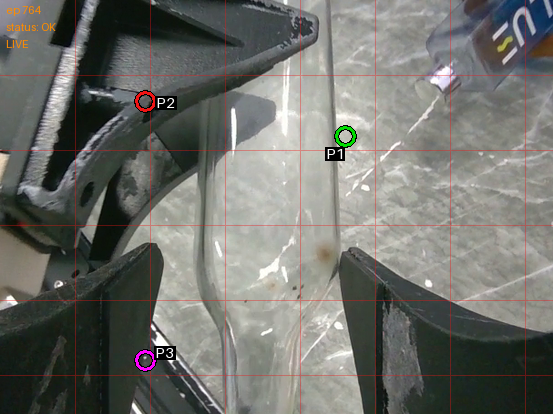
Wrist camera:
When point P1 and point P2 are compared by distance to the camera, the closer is point P2.
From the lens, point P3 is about 39.8 centimetres away.
